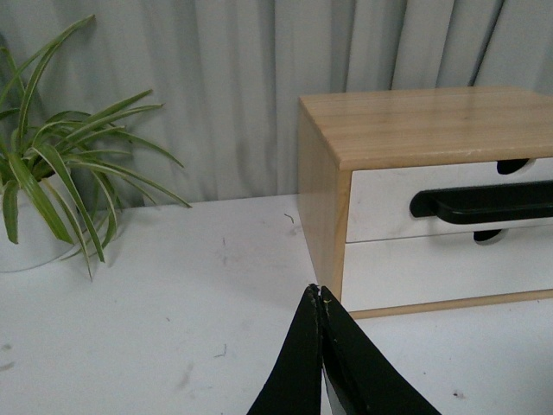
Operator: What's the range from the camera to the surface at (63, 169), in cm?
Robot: 42.2 centimetres
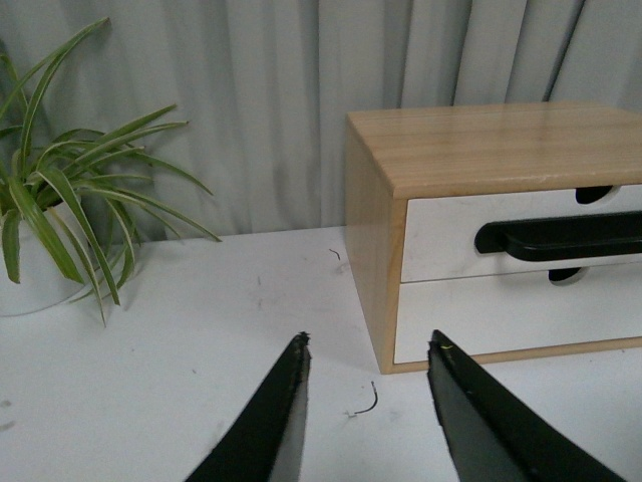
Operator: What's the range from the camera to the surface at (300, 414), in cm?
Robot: 8.3 centimetres
